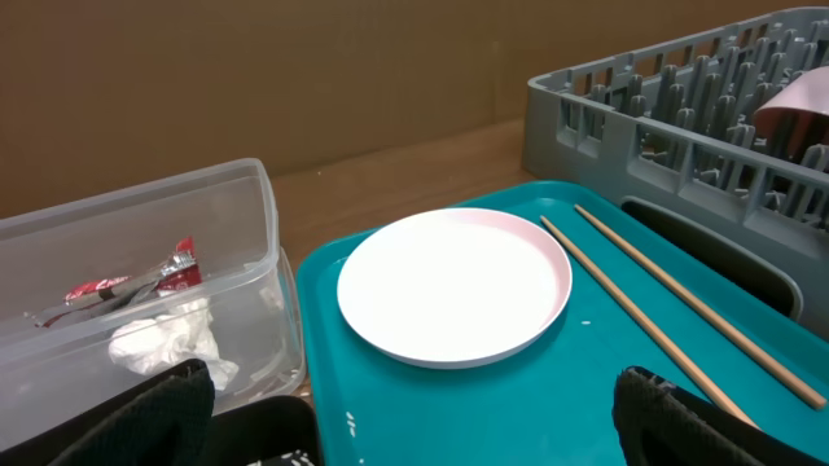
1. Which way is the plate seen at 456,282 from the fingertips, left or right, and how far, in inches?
right by 1.3 inches
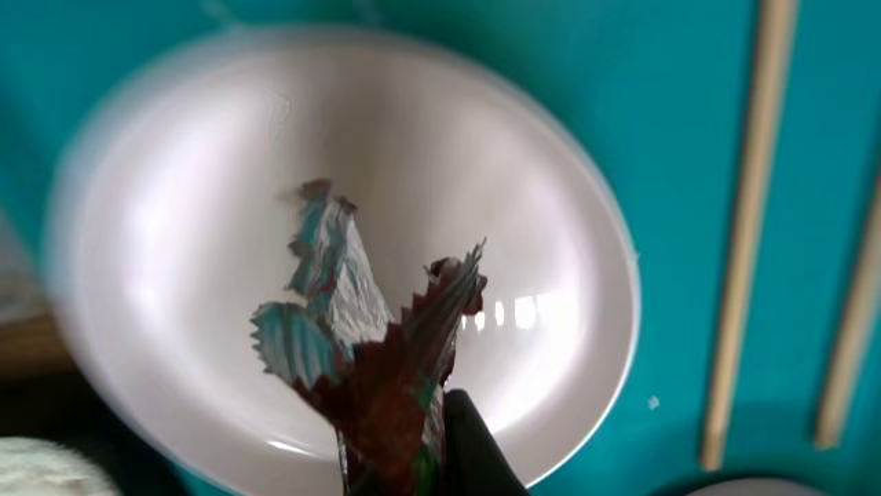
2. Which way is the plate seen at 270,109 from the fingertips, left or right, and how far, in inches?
left by 2.1 inches
